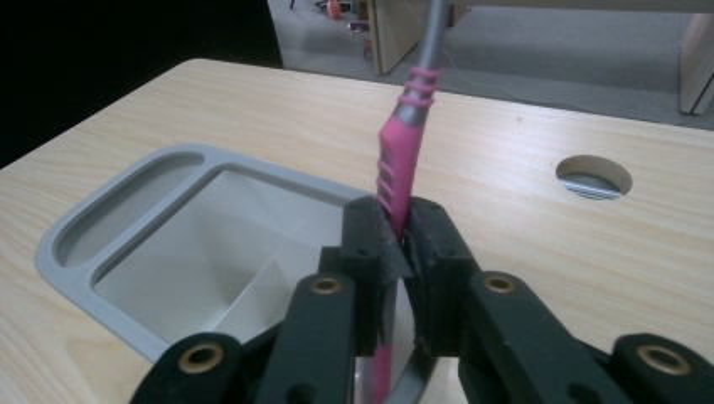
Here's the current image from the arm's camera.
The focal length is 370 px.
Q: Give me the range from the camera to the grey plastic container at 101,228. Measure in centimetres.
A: The grey plastic container at 101,228 sits about 15.0 cm away.
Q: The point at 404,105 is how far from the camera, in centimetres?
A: The point at 404,105 sits about 8.2 cm away.
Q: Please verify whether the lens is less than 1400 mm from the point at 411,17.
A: No.
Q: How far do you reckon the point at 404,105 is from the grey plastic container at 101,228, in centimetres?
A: Best guess: 13.8 cm.
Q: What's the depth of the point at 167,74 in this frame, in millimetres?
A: Close to 513 mm.
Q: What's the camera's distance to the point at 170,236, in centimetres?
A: 14.7 cm from the camera.
